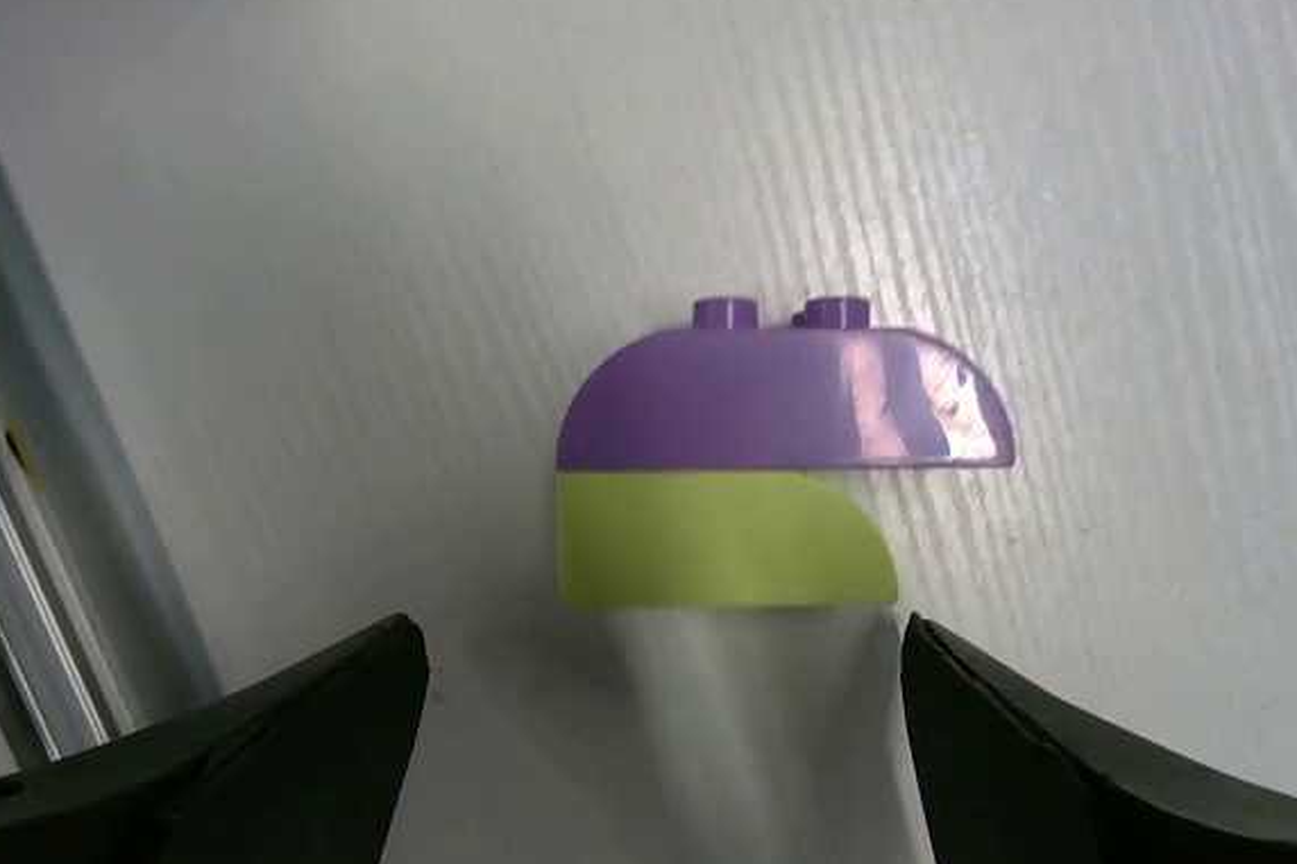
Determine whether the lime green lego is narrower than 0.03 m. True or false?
True.
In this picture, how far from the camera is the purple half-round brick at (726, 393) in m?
0.120
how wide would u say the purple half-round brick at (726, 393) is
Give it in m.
0.019
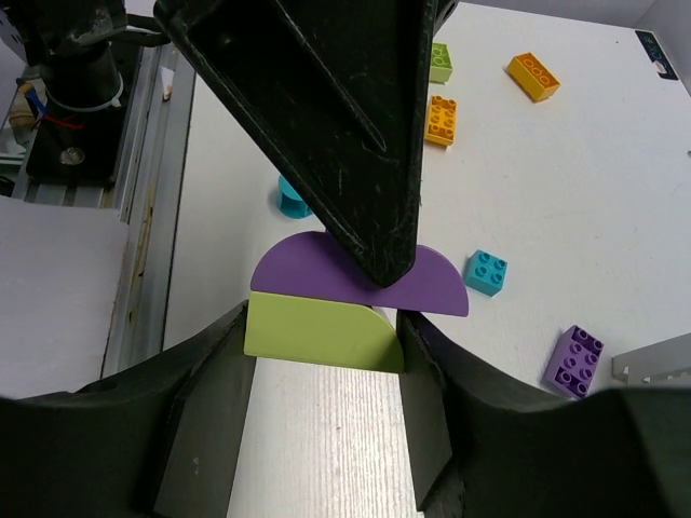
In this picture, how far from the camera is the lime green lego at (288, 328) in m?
0.121
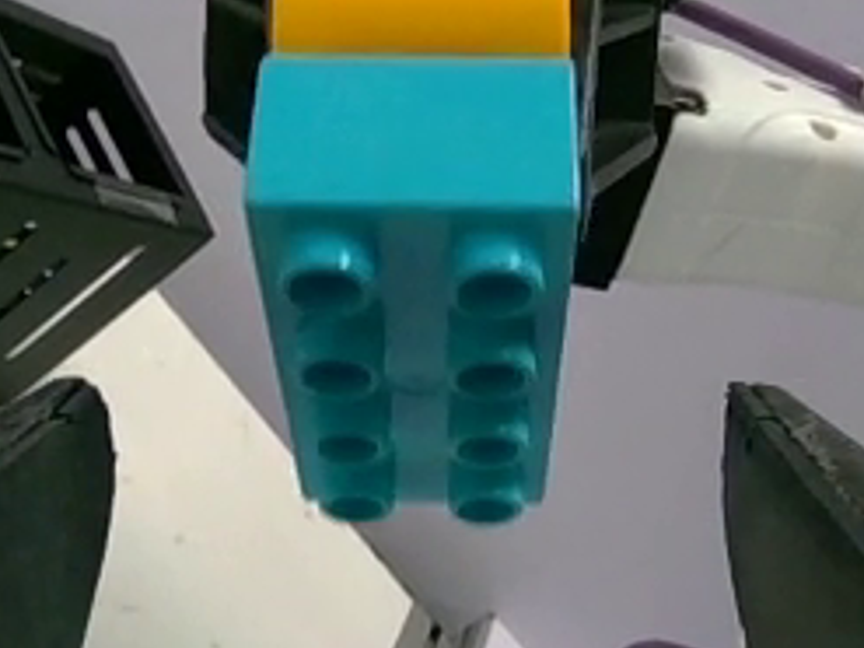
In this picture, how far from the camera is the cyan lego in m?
0.130
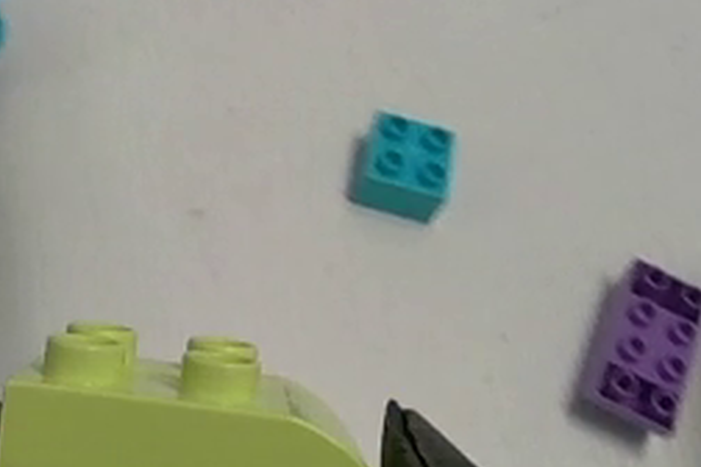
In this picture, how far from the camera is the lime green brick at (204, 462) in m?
0.122
